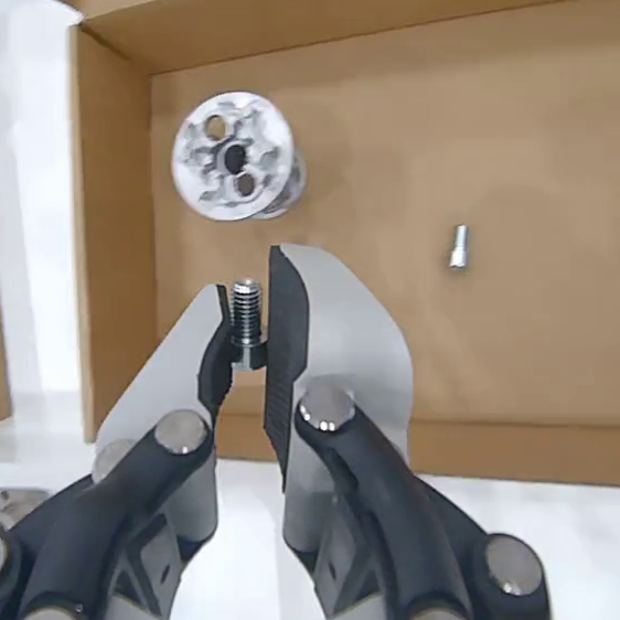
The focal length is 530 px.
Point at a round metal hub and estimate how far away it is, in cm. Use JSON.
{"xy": [238, 166], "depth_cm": 24.3}
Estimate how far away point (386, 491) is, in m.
0.075
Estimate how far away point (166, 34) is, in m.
0.266
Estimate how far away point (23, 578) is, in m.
0.068
